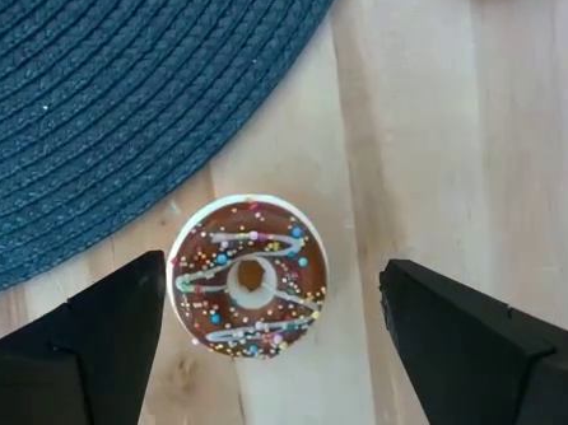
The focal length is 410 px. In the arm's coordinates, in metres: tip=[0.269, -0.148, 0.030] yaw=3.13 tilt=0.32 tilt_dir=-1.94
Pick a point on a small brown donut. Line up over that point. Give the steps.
Small brown donut: at (247, 276)
Where the gripper would land: (274, 267)
Error right in the image ≈ -0.007 m
Error up in the image ≈ -0.003 m
Image right, in the arm's axes = (cos(yaw), sin(yaw)) = (cos(3.13), sin(3.13)) = (-1.000, 0.012)
Image up, in the arm's axes = (-sin(yaw), cos(yaw)) = (-0.012, -1.000)
Move = error right × image right + error up × image up = -0.007 × (-1.000, 0.012) + (-0.003) × (-0.012, -1.000) = (0.007, 0.003) m
Target = tip + move = (0.269, -0.148) + (0.007, 0.003) = (0.276, -0.145) m
Distance to move = √(0.007² + 0.003²) = 0.008 m
Lined up to begin with (within 0.02 m)? 0.008 < 0.02, so yes
